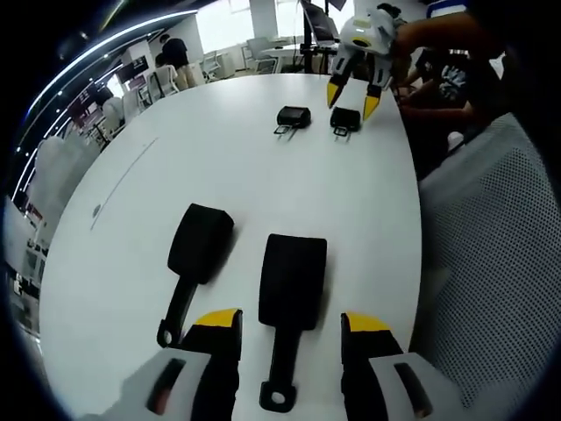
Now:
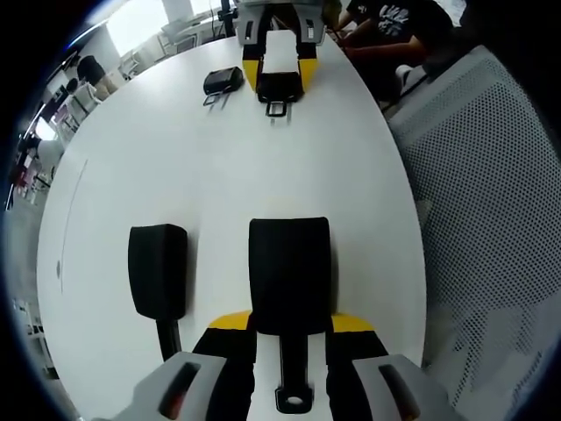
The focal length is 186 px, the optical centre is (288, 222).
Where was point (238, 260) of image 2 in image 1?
hidden
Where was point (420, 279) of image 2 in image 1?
[408, 319]
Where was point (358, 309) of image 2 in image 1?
hidden
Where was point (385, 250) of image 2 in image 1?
[384, 285]
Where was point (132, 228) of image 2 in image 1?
[192, 204]
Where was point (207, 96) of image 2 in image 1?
[278, 126]
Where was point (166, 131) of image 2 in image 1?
[237, 141]
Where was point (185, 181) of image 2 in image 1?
[244, 187]
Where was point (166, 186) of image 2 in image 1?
[226, 184]
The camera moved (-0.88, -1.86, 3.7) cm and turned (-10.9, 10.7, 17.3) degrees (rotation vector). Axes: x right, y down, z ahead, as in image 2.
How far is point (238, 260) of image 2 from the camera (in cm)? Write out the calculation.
Same point in image 1: hidden, so can't triangulate
Depth by eye ~ 13.4 cm
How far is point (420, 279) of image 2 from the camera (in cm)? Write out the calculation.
Same point in image 1: (408, 319)
Lens distortion: too large to triangulate
Depth by eye ~ 12.3 cm
